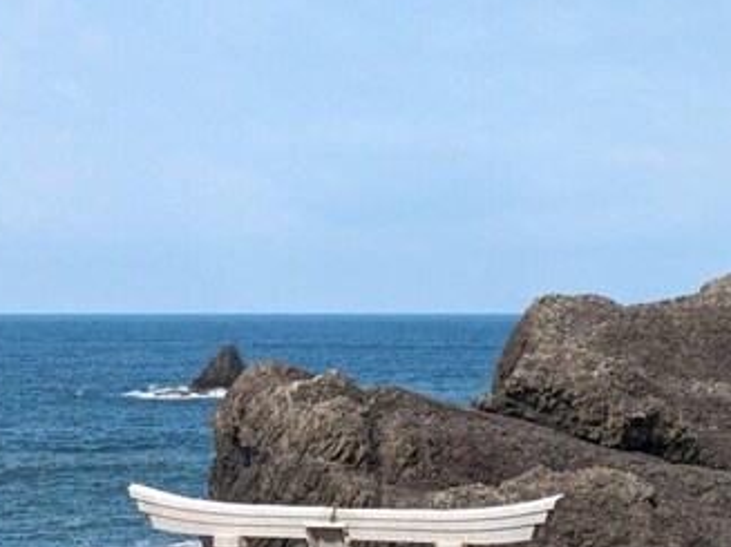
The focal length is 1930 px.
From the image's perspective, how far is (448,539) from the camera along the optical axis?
1630 centimetres

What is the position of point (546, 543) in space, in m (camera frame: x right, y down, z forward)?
(4.57, 6.84, 48.91)

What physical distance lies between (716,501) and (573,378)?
27.6 feet

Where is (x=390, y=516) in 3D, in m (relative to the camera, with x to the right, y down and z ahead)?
(0.21, 2.10, 16.58)

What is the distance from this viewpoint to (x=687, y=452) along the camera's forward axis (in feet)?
210

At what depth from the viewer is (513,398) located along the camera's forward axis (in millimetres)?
65527

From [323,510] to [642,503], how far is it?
36049 millimetres

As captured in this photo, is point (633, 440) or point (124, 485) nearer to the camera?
point (633, 440)

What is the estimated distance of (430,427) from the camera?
57.4 metres

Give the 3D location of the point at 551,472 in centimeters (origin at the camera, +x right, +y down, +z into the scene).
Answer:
(520, 559, 5431)

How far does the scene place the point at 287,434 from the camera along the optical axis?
5917 cm

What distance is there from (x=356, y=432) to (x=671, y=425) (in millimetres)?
12029

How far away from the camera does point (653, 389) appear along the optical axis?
65.7 m

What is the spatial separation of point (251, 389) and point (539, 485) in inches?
558

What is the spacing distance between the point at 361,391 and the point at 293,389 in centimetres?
242

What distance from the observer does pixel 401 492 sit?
178 feet

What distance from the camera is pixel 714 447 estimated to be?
66.3 meters

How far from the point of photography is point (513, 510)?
16.1 m

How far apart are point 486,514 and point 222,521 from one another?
248cm
